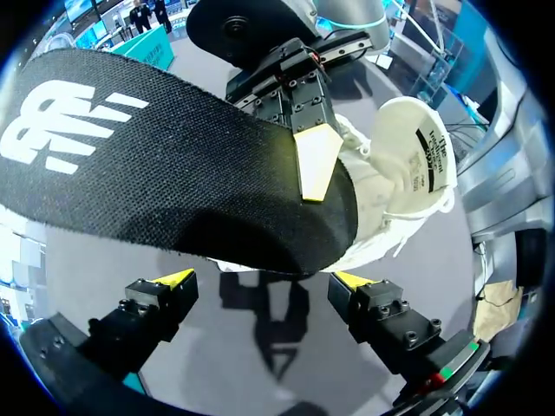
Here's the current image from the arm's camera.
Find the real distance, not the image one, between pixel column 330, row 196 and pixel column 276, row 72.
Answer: 9.4 centimeters
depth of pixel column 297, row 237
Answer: 8.8 centimeters
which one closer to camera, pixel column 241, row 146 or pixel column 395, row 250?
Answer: Pixel column 241, row 146
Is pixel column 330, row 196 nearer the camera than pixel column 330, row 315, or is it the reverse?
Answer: Pixel column 330, row 196
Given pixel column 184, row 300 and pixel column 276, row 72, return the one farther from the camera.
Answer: Pixel column 276, row 72
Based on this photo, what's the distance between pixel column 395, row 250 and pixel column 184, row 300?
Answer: 23.4 centimeters
